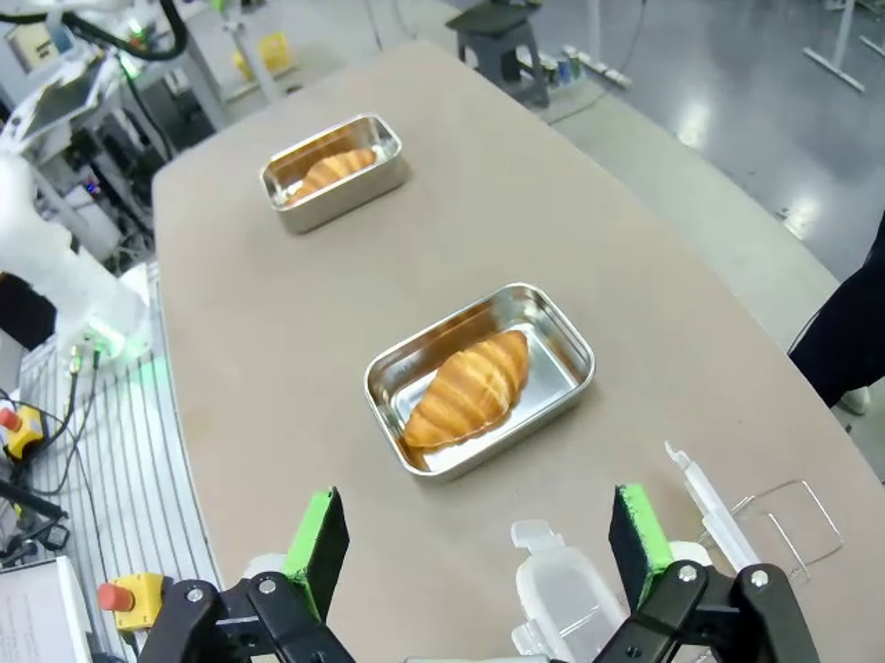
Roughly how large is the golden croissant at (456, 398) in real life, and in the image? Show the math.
Actual size ≈ 12.1 cm
Endpoints: (407, 423), (527, 363)
Size in pixels = sqrt((527 - 407)^2 + (423 - 363)^2) = 134 px
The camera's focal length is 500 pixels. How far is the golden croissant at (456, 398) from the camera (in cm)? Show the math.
Depth = focal length * actual size / size in pixels = 500 * 12.1 / 134 = 45.1 cm
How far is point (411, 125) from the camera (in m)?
0.718
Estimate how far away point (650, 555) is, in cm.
10.5
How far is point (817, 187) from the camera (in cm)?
160.8
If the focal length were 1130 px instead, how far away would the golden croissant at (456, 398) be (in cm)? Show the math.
Depth = focal length * actual size / size in pixels = 1130 * 12.1 / 134 = 102.0 cm
